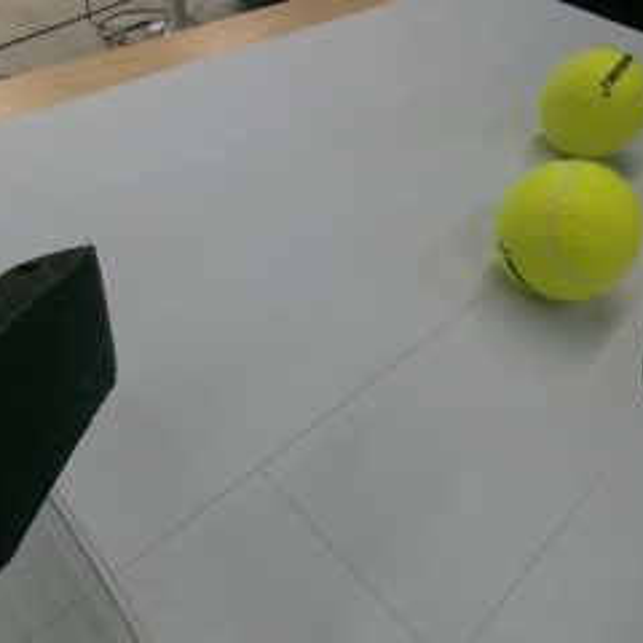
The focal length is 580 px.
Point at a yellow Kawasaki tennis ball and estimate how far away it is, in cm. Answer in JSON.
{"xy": [569, 218], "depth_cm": 24.7}
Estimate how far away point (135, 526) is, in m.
0.197
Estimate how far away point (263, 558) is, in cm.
19.3
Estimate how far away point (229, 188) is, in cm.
33.1
